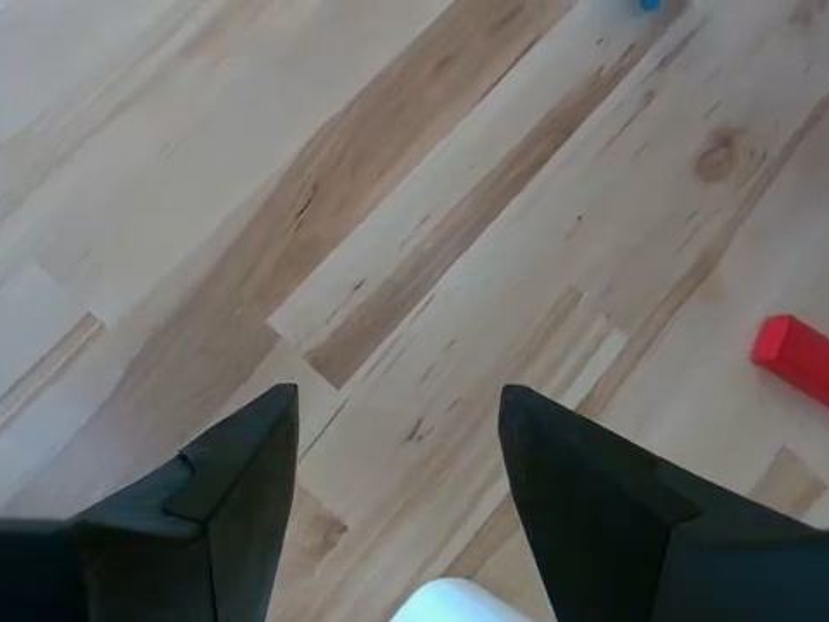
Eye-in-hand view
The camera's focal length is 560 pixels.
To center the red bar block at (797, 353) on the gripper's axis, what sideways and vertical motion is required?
right by 20.3 centimetres, down by 5.3 centimetres
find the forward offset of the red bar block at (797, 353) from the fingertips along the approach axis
15.1 centimetres
